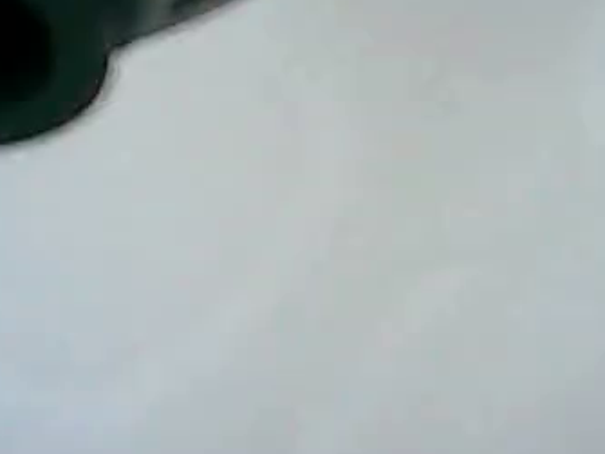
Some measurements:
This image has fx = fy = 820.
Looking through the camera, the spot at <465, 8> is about 20.5 cm away.
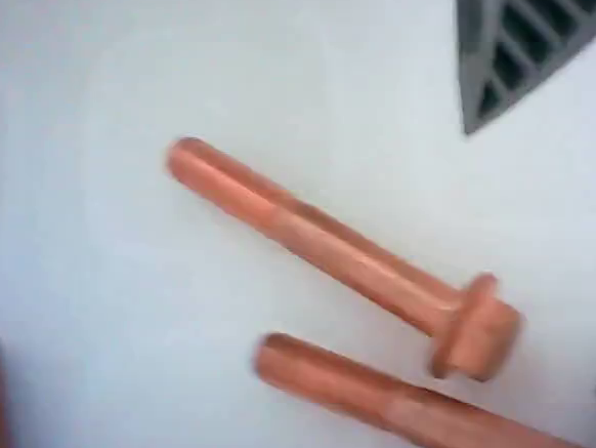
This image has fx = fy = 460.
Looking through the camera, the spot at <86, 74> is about 16.2 cm away.
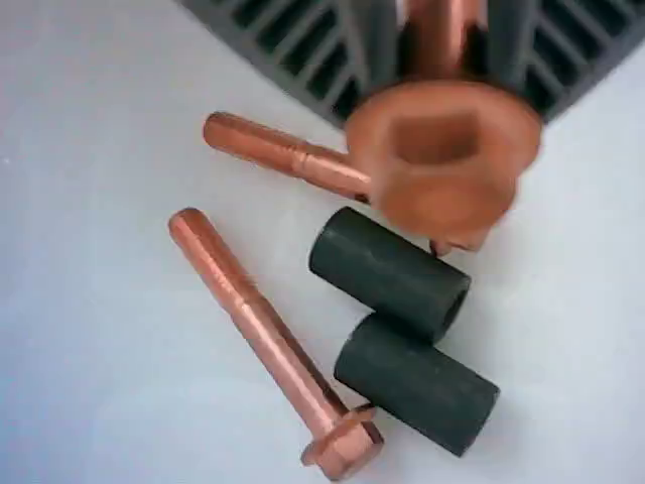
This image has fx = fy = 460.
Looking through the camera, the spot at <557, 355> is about 25.9 cm away.
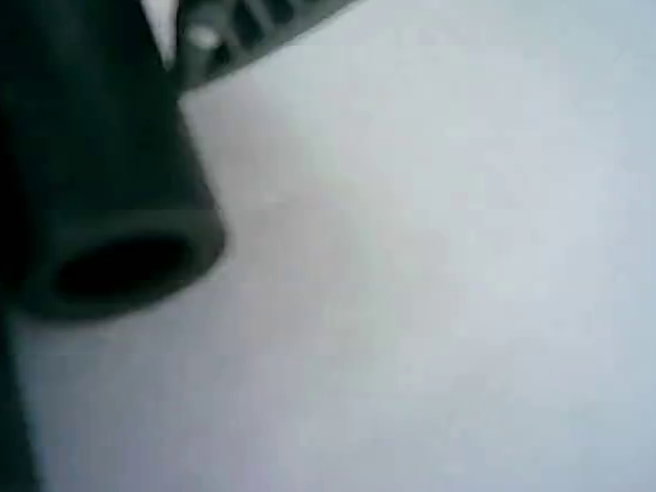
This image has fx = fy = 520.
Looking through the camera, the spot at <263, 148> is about 13.1 cm away.
